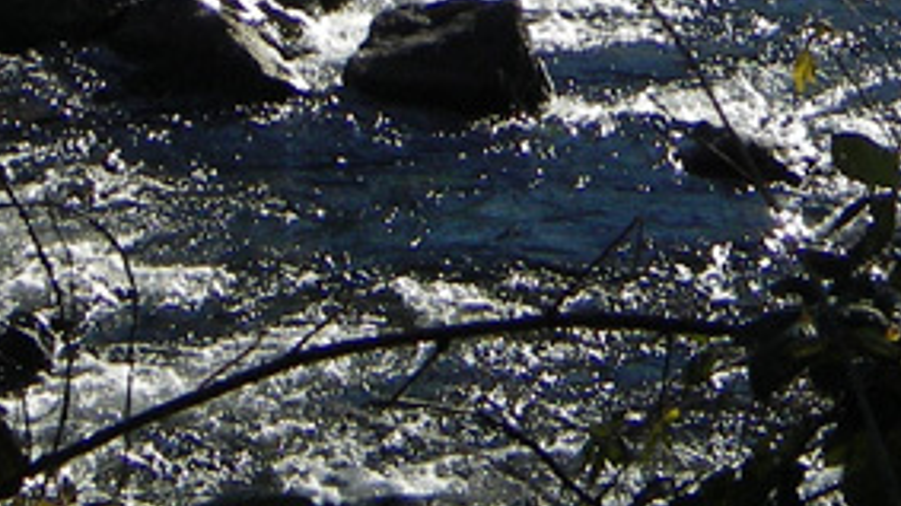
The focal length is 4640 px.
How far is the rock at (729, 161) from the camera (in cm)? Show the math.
Edge pixels: (677, 142), (799, 178)
True size ≈ 35.4 cm
Size in pixels = √((799 - 677)² + (178 - 142)²) = 127 px
Depth = focal length · true size / size in pixels = 4640 · 35.4 / 127 = 1293.4 cm
